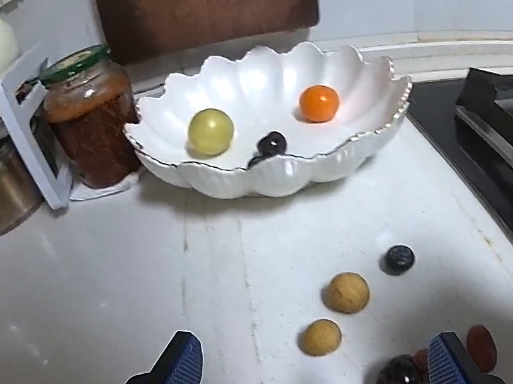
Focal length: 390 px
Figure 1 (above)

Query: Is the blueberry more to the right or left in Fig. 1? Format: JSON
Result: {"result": "right"}
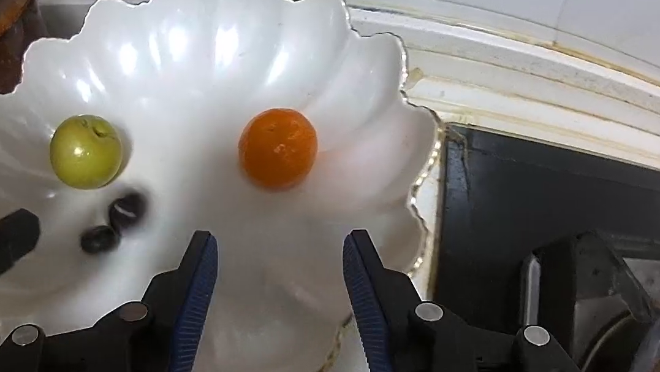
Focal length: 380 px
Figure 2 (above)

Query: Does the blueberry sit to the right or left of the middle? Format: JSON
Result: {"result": "left"}
